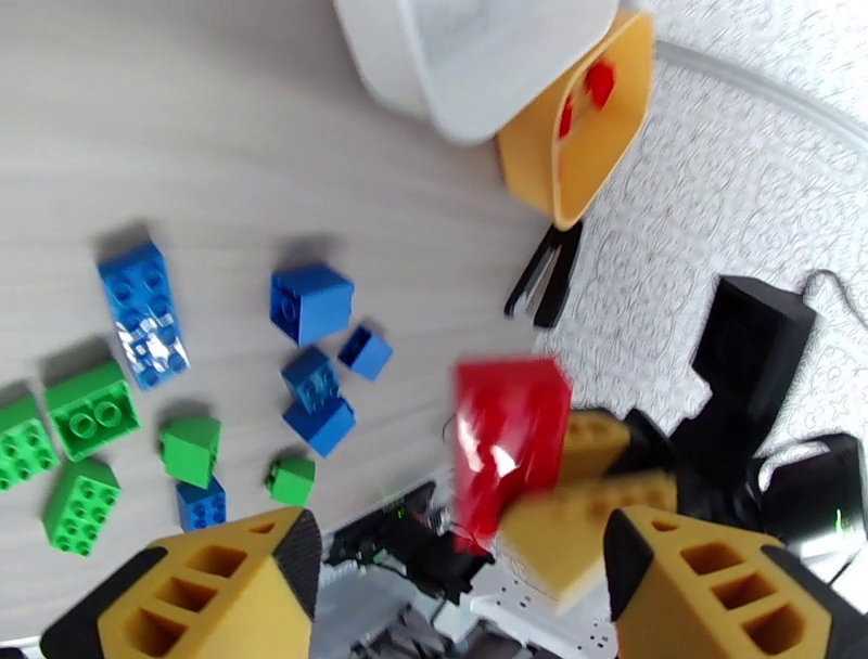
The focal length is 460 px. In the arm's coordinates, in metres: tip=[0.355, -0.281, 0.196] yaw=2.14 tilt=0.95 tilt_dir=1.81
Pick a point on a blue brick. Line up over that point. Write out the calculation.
Blue brick: at (137, 275)
Spot straight below the gripper: (148, 275)
Gap right in the image ≈ -0.005 m
Gap up in the image ≈ 0.003 m
Image right, in the arm's axes = (cos(yaw), sin(yaw)) = (cos(2.14), sin(2.14)) = (-0.539, 0.842)
Image up, in the arm's axes = (-sin(yaw), cos(yaw)) = (-0.842, -0.539)
Move = gap right * image right + gap up * image up = -0.005 * (-0.539, 0.842) + 0.003 * (-0.842, -0.539) = (0.000, -0.006) m
New position = tip + move = (0.355, -0.281) + (0.000, -0.006) = (0.355, -0.287) m
Length of the move = sqrt(0.000^2 + (-0.006)^2) = 0.006 m
Lined up before the move (within 0.02 m)? 0.006 < 0.02, so yes
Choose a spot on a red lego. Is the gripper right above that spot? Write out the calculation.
Red lego: at (510, 401)
Spot straight below the gripper: (148, 275)
Gap right in the image ≈ 0.039 m
Gap up in the image ≈ 0.001 m
Image right, in the arm's axes = (cos(yaw), sin(yaw)) = (cos(2.14), sin(2.14)) = (-0.539, 0.842)
Image up, in the arm's axes = (-sin(yaw), cos(yaw)) = (-0.842, -0.539)
Move = gap right * image right + gap up * image up = 0.039 * (-0.539, 0.842) + 0.001 * (-0.842, -0.539) = (-0.022, 0.032) m
New position = tip + move = (0.355, -0.281) + (-0.022, 0.032) = (0.333, -0.249) m
Length of the move = sqrt((-0.022)^2 + 0.032^2) = 0.039 m
Lined up (within 0.02 m)? 0.039 >= 0.02, so no
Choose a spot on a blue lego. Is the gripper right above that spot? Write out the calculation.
Blue lego: at (200, 506)
Spot straight below the gripper: (148, 275)
Gap right in the image ≈ -0.049 m (as if seen from straight overhead; perspective puts the point's pixel right of the landing spot)
Gap up in the image ≈ -0.158 m
Image right, in the arm's axes = (cos(yaw), sin(yaw)) = (cos(2.14), sin(2.14)) = (-0.539, 0.842)
Image up, in the arm's axes = (-sin(yaw), cos(yaw)) = (-0.842, -0.539)
Move = gap right * image right + gap up * image up = -0.049 * (-0.539, 0.842) + (-0.158) * (-0.842, -0.539) = (0.159, 0.044) m
New position = tip + move = (0.355, -0.281) + (0.159, 0.044) = (0.514, -0.237) m
Length of the move = sqrt(0.159^2 + 0.044^2) = 0.165 m
Lined up (within 0.02 m)? 0.165 >= 0.02, so no
